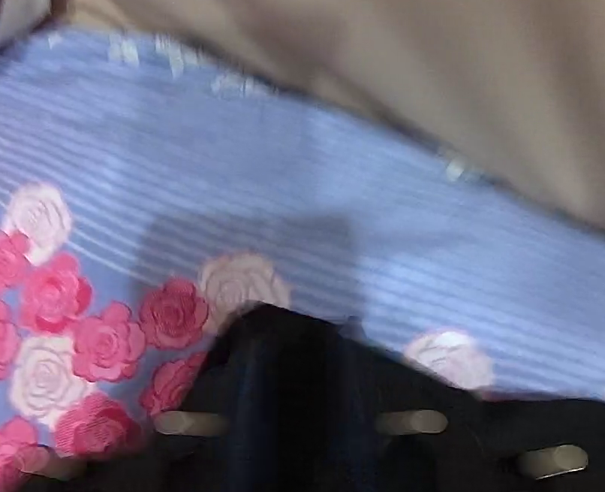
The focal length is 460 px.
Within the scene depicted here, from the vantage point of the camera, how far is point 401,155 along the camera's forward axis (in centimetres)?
23.3

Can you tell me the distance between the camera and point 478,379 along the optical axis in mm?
180

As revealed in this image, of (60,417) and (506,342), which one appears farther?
(506,342)

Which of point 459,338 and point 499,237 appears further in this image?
point 499,237

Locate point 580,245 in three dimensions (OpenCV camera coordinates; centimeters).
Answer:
(14.8, 0.1, 21.6)

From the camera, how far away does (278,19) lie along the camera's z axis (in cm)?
18.2

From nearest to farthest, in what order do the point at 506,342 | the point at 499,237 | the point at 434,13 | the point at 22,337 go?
the point at 434,13, the point at 22,337, the point at 506,342, the point at 499,237

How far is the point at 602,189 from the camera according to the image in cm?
17.8

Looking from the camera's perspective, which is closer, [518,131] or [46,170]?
[518,131]

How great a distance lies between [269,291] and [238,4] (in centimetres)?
12.6

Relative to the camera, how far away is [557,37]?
0.399 ft

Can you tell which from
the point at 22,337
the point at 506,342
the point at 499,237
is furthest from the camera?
the point at 499,237

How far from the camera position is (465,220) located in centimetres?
21.9

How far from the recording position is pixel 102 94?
235 mm

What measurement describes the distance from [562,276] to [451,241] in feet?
0.206

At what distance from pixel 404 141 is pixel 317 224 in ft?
0.234

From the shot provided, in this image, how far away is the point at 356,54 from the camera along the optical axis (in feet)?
0.597

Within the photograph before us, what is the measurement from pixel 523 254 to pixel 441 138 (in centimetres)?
7.0

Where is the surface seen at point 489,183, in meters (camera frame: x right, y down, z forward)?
(0.097, -0.031, 0.227)

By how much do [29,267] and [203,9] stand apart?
0.476ft

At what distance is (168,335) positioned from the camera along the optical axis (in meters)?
0.177

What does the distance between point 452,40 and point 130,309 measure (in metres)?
0.161

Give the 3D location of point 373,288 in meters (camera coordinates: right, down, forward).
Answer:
(0.030, 0.018, 0.197)
